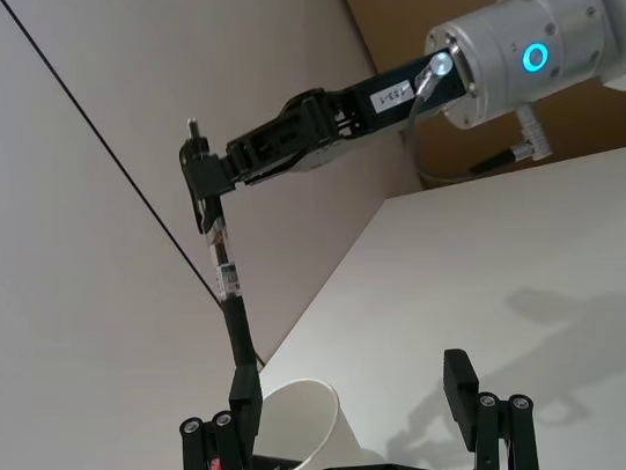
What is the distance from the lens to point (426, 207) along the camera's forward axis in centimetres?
78.8

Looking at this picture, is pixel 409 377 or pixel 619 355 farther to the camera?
pixel 409 377

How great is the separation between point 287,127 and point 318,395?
218 millimetres

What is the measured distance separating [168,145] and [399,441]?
0.406m

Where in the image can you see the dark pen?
(226, 287)

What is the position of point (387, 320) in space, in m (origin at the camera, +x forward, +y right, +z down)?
(0.567, 0.092, 0.105)

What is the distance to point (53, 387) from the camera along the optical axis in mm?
424

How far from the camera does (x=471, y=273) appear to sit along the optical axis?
1.867 feet

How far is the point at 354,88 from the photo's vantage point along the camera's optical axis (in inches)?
8.72

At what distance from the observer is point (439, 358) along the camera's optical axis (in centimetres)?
47.5

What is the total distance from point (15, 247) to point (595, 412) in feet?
1.667

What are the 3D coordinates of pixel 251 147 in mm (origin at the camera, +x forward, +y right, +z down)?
(214, -29, -41)

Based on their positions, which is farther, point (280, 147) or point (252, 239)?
point (252, 239)

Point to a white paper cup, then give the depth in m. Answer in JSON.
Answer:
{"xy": [301, 416], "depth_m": 0.364}

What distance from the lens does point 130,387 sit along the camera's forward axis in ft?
1.556

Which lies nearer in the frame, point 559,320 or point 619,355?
point 619,355

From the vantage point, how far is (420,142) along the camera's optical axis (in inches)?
35.46

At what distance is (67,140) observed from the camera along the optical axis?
0.460 metres

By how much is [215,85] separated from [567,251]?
48.8 cm
